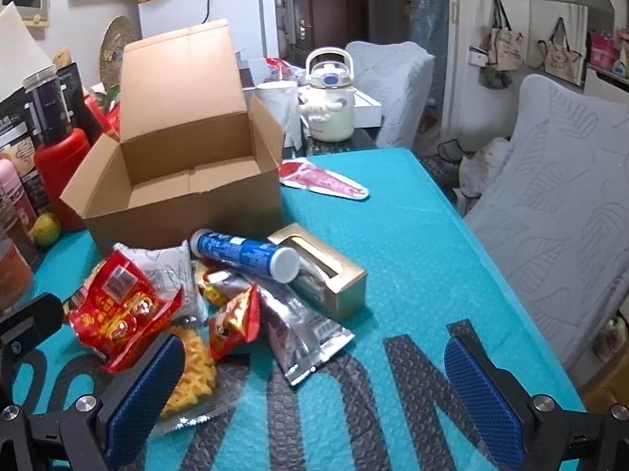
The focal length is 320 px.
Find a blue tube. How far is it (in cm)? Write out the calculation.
Location: (245, 251)
Endpoints: (240, 270), (249, 238)
Size in pixels = sqrt((249 - 240)^2 + (270 - 238)^2) = 33 px
Physical size ≈ 2.9 cm
Depth = focal length * physical size / size in pixels = 320 * 2.9 / 33 = 28.1 cm
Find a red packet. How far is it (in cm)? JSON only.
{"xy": [127, 307], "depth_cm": 22.2}
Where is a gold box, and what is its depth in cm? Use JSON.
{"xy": [327, 277], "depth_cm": 26.3}
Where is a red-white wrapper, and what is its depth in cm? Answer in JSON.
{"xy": [322, 182], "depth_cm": 45.1}
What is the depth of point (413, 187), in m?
0.430
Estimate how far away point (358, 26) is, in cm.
318.0
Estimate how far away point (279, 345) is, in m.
0.236
